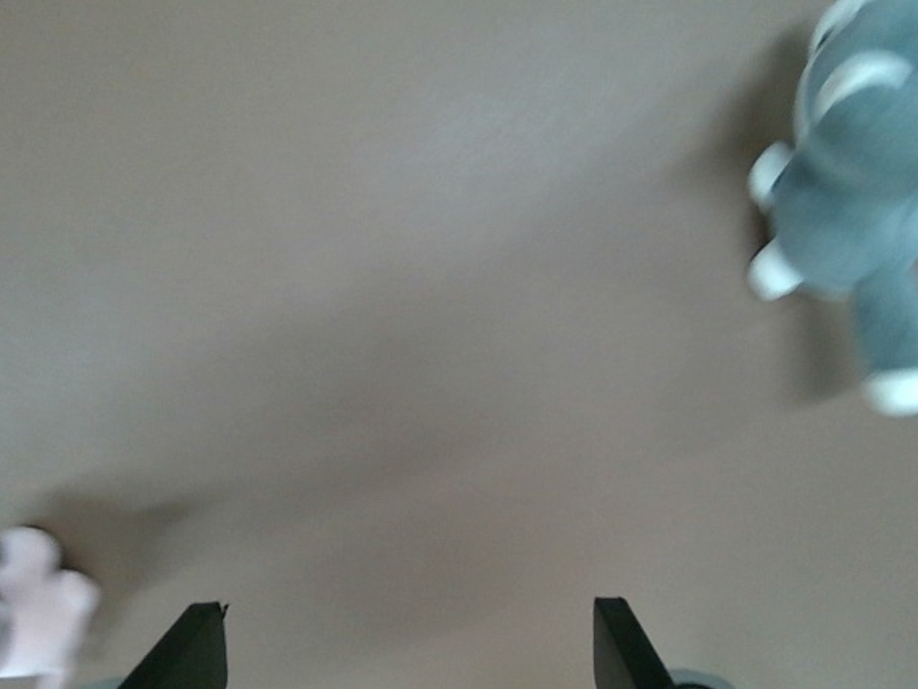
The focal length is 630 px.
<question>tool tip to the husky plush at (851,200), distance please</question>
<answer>Something like 39.6 centimetres.</answer>
